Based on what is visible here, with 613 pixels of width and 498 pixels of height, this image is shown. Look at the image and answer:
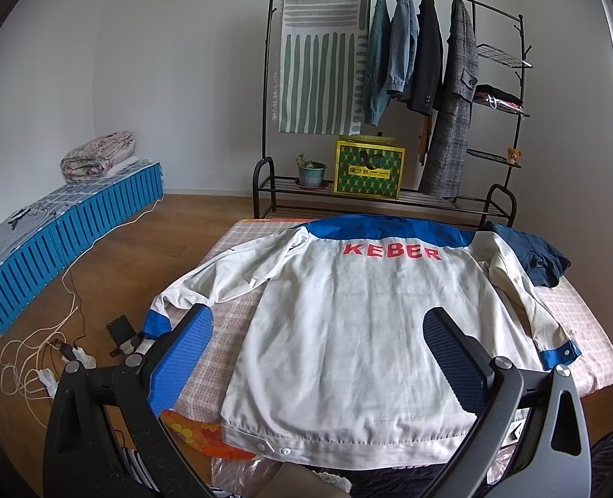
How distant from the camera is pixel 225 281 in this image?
2.010 ft

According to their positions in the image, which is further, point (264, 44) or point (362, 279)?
point (264, 44)

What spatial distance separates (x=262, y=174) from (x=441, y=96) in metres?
1.297

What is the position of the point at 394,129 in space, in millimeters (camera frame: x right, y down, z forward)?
(554, -745, 1405)

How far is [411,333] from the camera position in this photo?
0.444 meters

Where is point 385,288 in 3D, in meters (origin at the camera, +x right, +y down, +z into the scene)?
(0.179, 0.092, 0.556)

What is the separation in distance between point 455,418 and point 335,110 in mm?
1343

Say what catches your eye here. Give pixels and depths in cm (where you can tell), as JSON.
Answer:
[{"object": "power strip", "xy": [48, 382]}, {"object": "cream work jacket", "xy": [356, 337], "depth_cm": 43.9}, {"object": "black clothes rack", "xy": [266, 85]}, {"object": "bed", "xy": [582, 304]}]

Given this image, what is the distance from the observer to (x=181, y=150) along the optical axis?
1.899 metres

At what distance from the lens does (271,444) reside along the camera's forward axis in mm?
302

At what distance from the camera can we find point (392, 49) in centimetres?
77.3

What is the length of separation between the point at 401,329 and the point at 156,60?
255.1 centimetres

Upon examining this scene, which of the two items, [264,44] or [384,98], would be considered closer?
[384,98]

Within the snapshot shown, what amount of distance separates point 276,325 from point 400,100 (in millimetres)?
1045

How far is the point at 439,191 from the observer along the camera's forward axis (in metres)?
1.151

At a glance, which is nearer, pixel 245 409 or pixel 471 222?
pixel 245 409

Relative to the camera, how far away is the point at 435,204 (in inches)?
52.30

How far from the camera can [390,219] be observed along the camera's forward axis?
86.8cm
